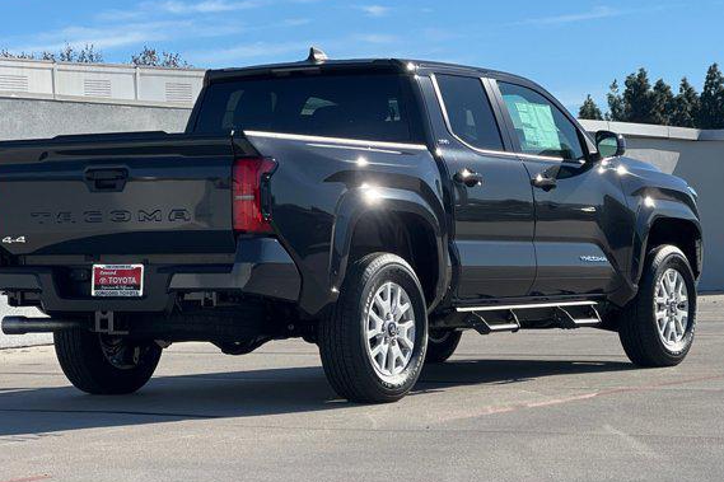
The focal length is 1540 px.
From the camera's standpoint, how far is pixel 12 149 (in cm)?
874

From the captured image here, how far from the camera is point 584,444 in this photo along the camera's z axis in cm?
711

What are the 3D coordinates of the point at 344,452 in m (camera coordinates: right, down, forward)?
(-0.08, 0.95, 6.97)

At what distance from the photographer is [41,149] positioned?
8634 millimetres

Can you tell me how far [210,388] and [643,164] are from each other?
358 centimetres

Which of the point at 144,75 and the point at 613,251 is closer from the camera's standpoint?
the point at 613,251

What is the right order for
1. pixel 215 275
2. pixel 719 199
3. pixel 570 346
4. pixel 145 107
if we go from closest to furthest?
pixel 215 275 < pixel 570 346 < pixel 145 107 < pixel 719 199

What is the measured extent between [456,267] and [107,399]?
7.63ft

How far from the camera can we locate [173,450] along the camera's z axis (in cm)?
708

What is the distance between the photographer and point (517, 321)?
9934mm

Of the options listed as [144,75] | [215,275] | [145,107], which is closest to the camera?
[215,275]

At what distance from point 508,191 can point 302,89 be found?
1.48 metres

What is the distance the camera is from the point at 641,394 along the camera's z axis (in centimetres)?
914

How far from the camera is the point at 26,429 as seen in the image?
809 cm

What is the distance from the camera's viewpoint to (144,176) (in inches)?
327

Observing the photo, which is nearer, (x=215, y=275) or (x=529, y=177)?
(x=215, y=275)

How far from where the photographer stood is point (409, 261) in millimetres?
9361

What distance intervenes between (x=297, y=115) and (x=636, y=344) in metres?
2.98

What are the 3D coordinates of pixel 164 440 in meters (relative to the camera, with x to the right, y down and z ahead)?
(-0.95, 0.96, 7.44)

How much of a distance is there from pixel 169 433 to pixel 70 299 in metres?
1.24

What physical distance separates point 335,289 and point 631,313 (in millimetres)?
3286

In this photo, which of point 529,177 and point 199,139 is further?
point 529,177

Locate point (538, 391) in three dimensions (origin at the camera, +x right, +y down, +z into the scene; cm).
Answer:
(109, 92, 950)
